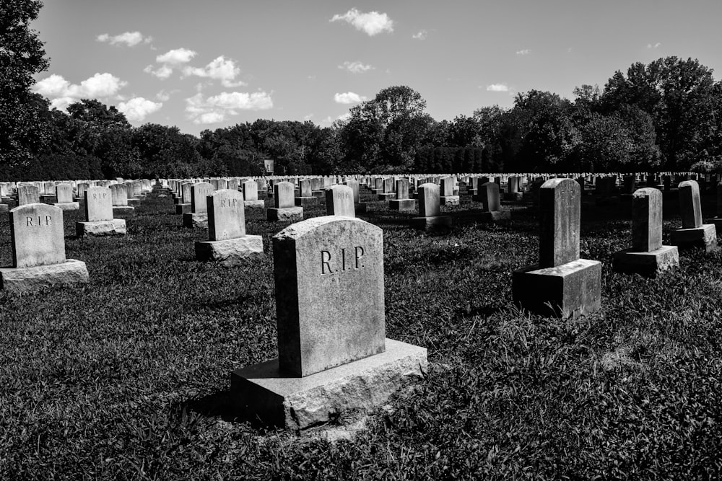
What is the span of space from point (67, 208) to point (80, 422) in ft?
70.2

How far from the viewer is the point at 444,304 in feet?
21.2

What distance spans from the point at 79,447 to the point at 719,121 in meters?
42.5

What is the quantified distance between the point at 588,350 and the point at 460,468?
2.19 meters

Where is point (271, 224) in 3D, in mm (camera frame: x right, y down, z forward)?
(-2541, -449, 16547)

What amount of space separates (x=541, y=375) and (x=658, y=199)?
16.9 feet

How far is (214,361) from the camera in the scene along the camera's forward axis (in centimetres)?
496

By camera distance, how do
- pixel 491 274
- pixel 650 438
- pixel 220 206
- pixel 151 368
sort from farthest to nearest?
pixel 220 206 → pixel 491 274 → pixel 151 368 → pixel 650 438

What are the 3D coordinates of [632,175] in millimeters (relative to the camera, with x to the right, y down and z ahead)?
(11509, -2751, 24781)

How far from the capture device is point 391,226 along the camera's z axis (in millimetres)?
15570

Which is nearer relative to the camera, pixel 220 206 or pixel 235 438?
pixel 235 438

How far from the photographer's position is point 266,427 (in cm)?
349

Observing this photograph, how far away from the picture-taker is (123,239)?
45.5ft

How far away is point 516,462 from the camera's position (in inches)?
120

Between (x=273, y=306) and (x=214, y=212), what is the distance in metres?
4.19

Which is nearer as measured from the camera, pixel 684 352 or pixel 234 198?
pixel 684 352

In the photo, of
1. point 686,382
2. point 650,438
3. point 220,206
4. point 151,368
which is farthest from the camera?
point 220,206

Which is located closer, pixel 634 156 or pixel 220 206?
pixel 220 206

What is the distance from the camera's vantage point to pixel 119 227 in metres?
14.7

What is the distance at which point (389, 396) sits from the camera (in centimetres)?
387

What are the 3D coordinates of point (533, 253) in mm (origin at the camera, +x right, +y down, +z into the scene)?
(2940, 221, 9953)

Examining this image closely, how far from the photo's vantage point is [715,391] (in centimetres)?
371

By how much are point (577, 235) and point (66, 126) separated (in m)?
70.8
